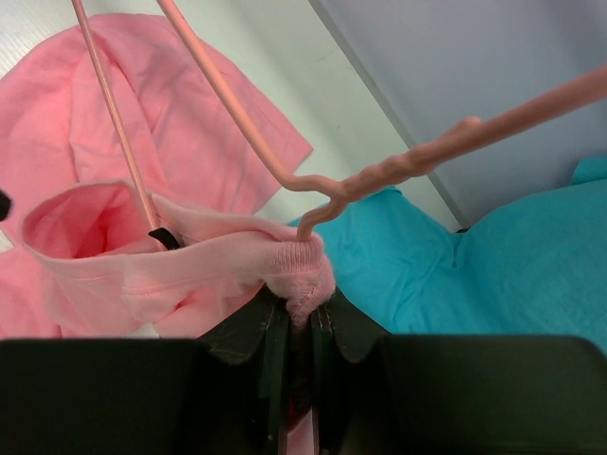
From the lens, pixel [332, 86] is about 547 mm away.
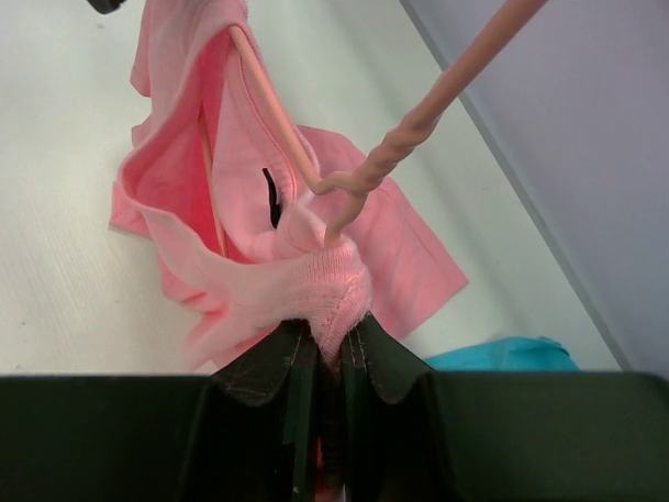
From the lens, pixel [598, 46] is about 474 mm away.
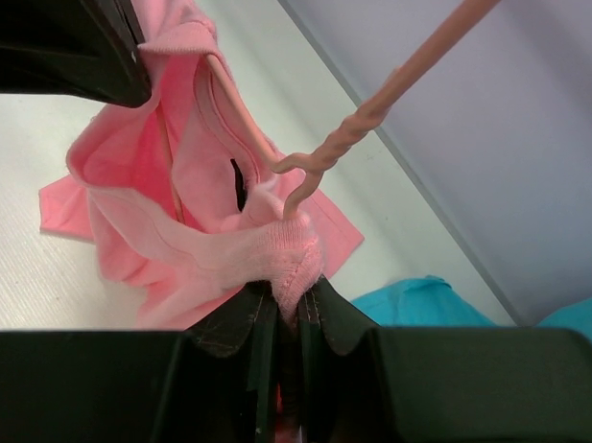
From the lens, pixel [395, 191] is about 604 mm away.
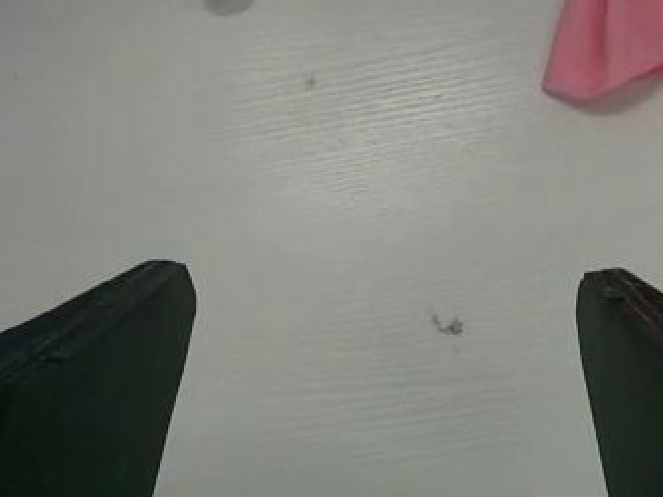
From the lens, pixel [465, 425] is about 422 mm away.
